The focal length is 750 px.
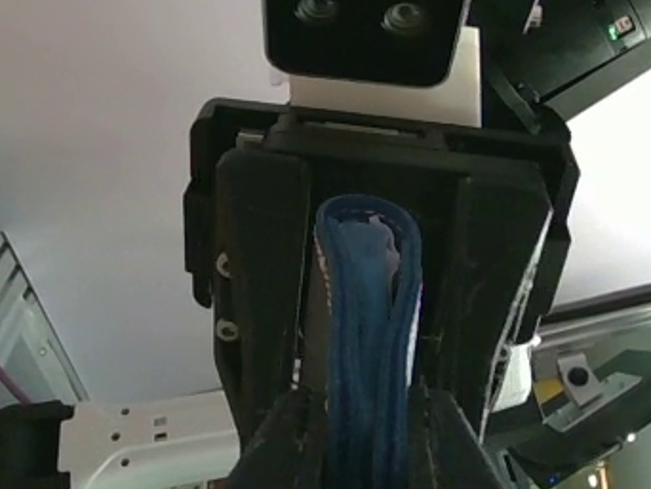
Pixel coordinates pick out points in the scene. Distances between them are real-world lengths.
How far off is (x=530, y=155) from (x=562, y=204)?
0.052 feet

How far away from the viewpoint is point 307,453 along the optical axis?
77 mm

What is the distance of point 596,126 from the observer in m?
0.760

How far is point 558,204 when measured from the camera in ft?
0.628

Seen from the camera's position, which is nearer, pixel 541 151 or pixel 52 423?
pixel 541 151

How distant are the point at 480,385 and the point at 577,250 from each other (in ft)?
2.473

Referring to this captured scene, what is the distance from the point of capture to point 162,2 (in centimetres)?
66.9

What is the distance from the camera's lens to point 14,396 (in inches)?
29.76

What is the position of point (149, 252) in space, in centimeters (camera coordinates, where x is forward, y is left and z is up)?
(82.1, 19.0, -0.7)

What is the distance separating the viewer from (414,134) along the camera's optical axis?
0.605 ft

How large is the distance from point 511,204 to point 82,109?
2.079 feet

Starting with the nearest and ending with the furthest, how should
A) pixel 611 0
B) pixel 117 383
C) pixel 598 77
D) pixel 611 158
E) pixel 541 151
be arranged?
pixel 541 151 → pixel 611 0 → pixel 598 77 → pixel 611 158 → pixel 117 383

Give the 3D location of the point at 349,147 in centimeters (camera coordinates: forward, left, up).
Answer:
(17.5, -0.6, 2.3)

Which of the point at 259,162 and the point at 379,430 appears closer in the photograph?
the point at 379,430

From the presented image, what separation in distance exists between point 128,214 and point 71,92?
0.144 metres

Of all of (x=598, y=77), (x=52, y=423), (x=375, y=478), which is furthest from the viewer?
(x=52, y=423)

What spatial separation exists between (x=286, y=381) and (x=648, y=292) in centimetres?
83.5

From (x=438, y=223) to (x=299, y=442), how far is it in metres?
0.106

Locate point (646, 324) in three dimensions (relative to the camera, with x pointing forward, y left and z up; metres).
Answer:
(0.879, -0.381, -0.094)

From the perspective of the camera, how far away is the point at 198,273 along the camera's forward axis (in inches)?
8.48

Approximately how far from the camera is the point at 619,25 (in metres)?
0.230

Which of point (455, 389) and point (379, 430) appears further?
point (455, 389)

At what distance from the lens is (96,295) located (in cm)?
84.8
